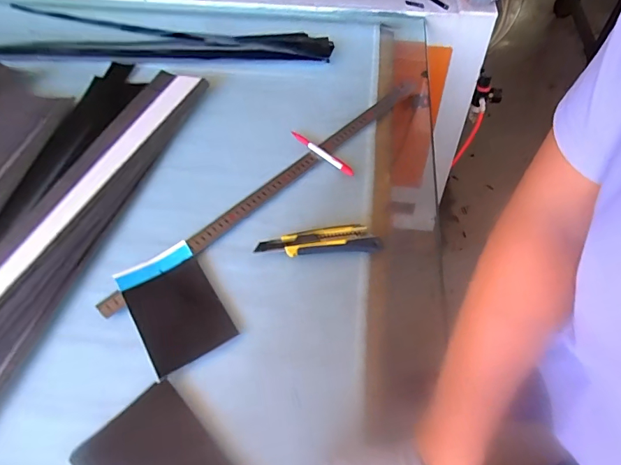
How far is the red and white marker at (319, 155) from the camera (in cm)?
66.7
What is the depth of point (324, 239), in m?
0.55
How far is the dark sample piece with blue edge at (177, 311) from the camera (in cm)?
51.3
